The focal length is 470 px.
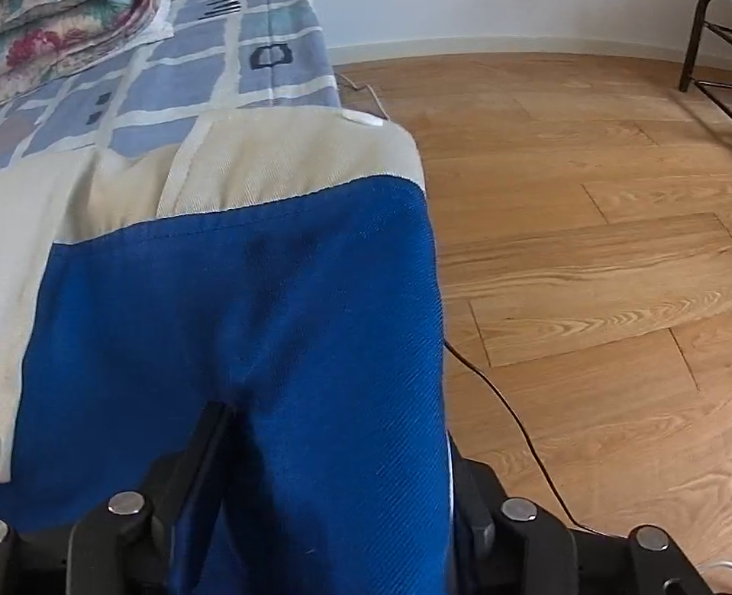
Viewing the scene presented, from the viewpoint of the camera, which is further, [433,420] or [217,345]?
[217,345]

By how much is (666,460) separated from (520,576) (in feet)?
1.92

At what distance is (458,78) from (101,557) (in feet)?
3.88

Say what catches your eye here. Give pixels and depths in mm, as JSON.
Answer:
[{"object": "wooden floor", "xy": [661, 299], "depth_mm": 639}, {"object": "jacket", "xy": [165, 314], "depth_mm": 128}]

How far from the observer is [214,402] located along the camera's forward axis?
0.11 m

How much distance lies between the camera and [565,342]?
0.61 m

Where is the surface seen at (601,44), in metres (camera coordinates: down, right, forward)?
(-0.741, 0.724, 1.135)

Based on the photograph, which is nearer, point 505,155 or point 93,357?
point 93,357

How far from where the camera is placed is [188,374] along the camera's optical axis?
0.12 m

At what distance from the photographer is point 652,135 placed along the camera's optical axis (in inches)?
35.43

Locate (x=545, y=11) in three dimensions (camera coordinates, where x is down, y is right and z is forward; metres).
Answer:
(-0.775, 0.513, 1.056)

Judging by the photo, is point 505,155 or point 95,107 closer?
point 95,107

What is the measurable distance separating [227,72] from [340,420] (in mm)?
546

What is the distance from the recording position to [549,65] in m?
1.10

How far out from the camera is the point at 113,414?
4.72 inches

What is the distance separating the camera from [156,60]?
58.2 centimetres

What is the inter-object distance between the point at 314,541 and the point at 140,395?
0.07 meters

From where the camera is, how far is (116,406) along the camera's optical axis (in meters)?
0.12
